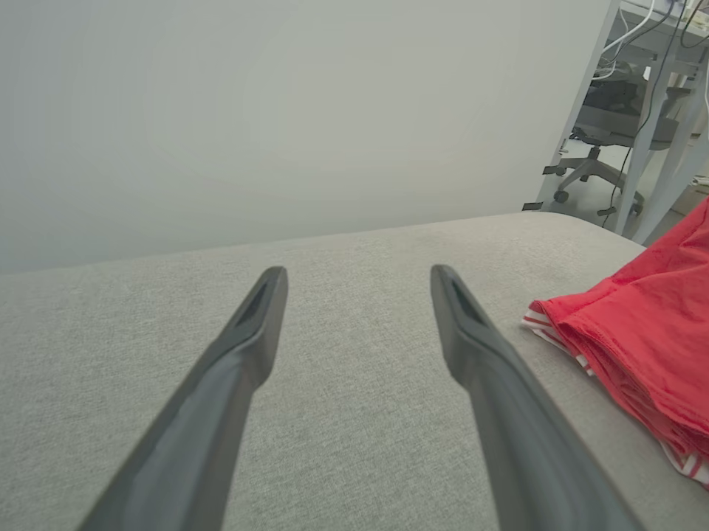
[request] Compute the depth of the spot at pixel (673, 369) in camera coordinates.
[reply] 25 cm
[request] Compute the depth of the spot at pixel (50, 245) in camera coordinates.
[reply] 50 cm
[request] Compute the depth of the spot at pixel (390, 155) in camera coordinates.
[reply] 62 cm
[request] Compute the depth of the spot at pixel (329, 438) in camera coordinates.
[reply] 21 cm
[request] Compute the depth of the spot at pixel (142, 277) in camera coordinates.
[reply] 32 cm
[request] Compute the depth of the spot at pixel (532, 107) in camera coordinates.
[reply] 68 cm
